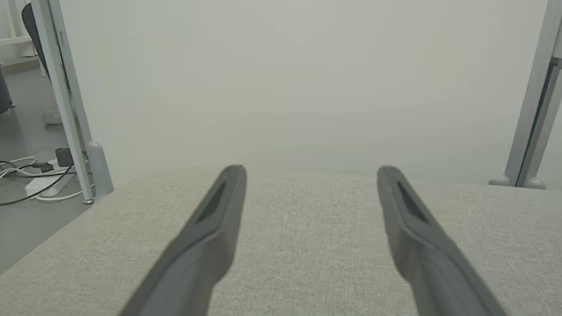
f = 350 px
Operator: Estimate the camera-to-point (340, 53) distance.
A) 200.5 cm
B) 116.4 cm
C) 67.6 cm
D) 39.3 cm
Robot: C) 67.6 cm
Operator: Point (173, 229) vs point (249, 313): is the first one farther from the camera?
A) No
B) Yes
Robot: B) Yes
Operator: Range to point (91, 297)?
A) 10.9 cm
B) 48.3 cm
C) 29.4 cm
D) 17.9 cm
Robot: C) 29.4 cm
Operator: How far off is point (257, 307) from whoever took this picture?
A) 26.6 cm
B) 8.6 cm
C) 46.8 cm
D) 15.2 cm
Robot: A) 26.6 cm
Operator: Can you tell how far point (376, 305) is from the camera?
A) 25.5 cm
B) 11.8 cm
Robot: A) 25.5 cm
